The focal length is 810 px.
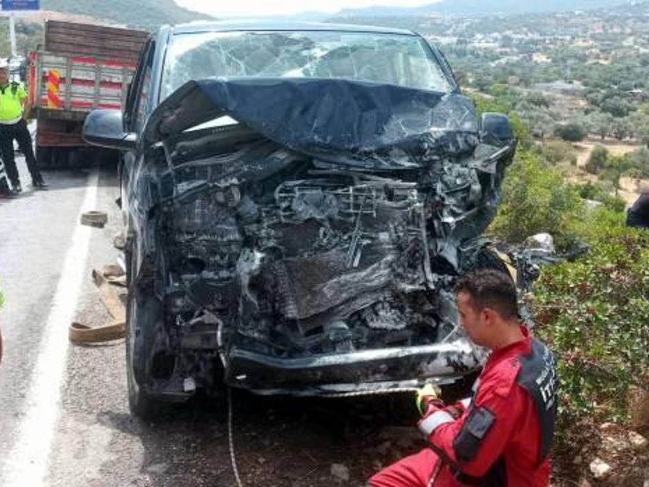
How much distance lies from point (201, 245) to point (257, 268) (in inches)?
13.1

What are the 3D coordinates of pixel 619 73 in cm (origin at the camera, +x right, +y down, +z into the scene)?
(2860, -1648, 7854)

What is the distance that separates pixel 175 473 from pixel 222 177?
1.43 m

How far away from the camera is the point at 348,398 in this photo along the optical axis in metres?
4.64

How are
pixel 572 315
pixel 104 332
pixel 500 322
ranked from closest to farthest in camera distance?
1. pixel 500 322
2. pixel 572 315
3. pixel 104 332

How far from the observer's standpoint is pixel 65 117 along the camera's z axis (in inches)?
516

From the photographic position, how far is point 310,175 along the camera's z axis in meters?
4.19

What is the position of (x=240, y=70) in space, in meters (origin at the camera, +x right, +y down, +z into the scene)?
(-0.54, -1.10, 5.19)

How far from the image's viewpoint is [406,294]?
3994mm

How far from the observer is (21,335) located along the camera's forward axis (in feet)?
18.6

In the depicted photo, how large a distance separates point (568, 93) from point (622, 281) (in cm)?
6010

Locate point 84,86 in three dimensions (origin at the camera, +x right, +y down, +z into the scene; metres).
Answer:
(-3.89, -2.55, 13.29)

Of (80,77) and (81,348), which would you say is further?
(80,77)

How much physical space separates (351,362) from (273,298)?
0.51 metres

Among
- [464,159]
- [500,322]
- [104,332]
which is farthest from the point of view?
[104,332]

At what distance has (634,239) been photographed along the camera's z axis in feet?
16.0

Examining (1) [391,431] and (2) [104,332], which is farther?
(2) [104,332]

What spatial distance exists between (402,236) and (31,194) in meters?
8.50

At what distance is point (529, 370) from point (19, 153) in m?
14.2

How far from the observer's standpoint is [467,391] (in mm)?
4554

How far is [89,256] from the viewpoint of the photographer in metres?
7.82

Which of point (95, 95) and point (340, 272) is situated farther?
point (95, 95)

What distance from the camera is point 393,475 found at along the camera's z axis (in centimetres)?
288
